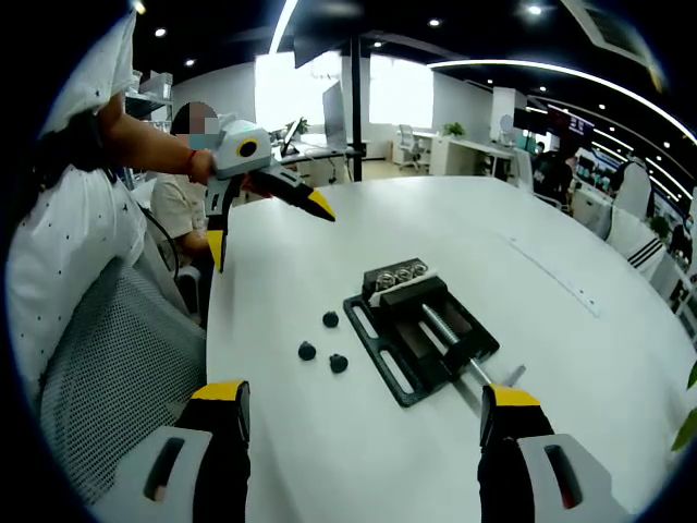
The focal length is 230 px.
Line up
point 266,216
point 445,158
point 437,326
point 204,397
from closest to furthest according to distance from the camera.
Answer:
point 204,397 < point 437,326 < point 266,216 < point 445,158

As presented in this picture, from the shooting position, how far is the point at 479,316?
0.890 ft

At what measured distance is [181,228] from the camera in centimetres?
60.5

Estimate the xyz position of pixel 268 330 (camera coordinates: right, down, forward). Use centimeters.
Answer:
(-10.8, 6.7, 25.9)

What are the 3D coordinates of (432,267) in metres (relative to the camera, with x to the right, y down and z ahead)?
(0.119, -0.012, 0.355)

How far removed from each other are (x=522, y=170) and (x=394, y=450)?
2169 millimetres

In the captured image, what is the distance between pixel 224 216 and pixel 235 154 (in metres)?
0.080

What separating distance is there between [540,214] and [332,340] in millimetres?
808

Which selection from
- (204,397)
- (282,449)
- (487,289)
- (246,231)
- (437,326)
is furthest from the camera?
(246,231)

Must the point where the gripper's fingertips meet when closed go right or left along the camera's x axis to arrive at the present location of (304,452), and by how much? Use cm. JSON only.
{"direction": "left", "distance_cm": 5.0}

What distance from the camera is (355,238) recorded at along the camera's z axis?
1.405 ft

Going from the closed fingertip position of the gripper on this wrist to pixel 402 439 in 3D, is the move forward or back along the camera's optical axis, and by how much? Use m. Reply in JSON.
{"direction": "forward", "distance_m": 0.036}

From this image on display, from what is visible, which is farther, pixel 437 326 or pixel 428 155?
pixel 428 155

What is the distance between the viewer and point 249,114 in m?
3.076

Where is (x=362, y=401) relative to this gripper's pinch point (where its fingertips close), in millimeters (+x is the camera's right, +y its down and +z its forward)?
(0, 56, 67)

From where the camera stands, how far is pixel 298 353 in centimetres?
22.8

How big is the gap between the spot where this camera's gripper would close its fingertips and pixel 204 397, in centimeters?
8.8

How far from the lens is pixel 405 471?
13.7cm

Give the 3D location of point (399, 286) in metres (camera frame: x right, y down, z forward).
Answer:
(0.045, 0.012, 0.252)

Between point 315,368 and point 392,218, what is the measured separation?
377 mm

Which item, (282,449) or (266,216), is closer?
(282,449)

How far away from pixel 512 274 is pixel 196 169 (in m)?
0.536

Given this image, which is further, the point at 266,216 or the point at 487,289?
the point at 266,216

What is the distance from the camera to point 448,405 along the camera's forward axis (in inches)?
7.22

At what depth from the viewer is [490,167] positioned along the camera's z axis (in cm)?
294.9

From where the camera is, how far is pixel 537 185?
4.960 ft

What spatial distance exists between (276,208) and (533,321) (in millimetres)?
605
